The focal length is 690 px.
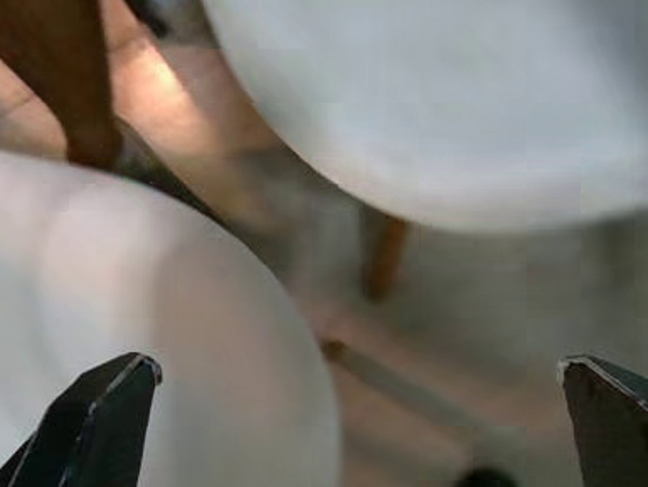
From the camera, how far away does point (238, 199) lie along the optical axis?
852 millimetres

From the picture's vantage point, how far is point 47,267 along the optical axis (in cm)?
29.3

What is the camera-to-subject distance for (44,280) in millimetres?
293

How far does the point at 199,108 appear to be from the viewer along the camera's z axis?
89.4 centimetres

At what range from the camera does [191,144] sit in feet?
2.896

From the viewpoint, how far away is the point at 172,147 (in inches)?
34.85

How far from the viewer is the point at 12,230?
0.297 metres

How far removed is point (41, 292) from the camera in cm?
29.3

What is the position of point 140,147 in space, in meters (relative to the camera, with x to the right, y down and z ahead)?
(-0.234, -0.122, 0.883)

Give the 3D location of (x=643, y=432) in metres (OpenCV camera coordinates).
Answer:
(0.041, 0.024, 0.086)

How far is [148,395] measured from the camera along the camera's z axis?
10.9cm

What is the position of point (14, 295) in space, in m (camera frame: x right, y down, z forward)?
(-0.134, 0.023, 0.295)
